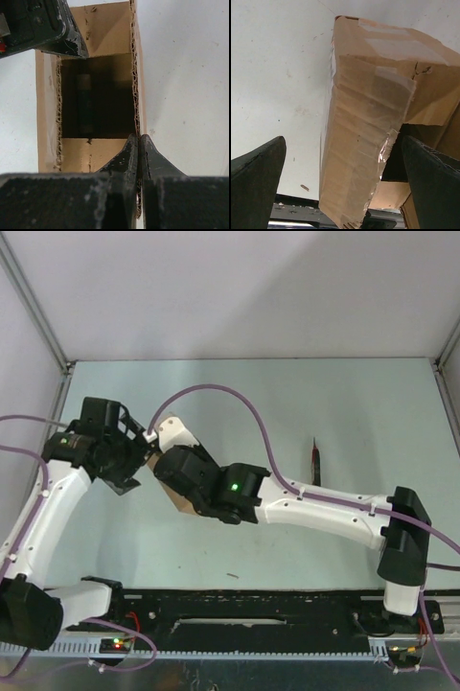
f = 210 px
(1) How far from the camera would you say the express box seen at (94, 28) is? Tell me briefly.
Solution: 19.4 centimetres.
(2) How far from the camera would you say the point at (169, 132) is? Tell me briefly.
Solution: 38.8 centimetres.
(3) How far from the camera would you say the point at (213, 40) is? Tell me briefly.
Solution: 44.4 centimetres.
(4) How far from the camera would you say the point at (15, 171) is? Tell me briefly.
Solution: 33.3 centimetres.
(5) How far from the camera would you say the point at (68, 154) is? Tell me briefly.
Solution: 20.8 centimetres.
